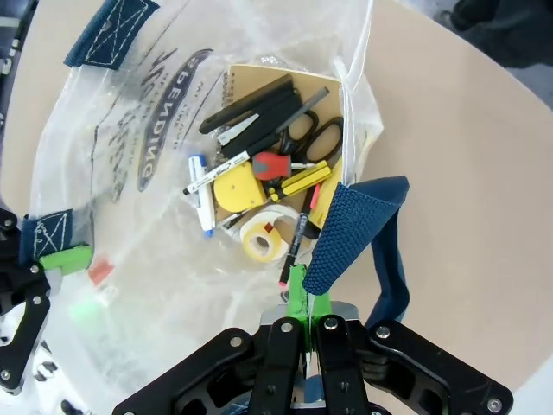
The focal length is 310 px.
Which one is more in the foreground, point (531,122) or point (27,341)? Point (27,341) is in front.
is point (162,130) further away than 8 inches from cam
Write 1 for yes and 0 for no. 1
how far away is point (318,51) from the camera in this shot The camera is 14.0 inches from point (318,51).
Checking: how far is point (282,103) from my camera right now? Close to 13.6 inches.
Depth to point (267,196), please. About 14.9 inches from the camera.
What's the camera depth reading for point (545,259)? The depth is 14.4 inches.
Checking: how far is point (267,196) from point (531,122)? It's about 15.2 inches.
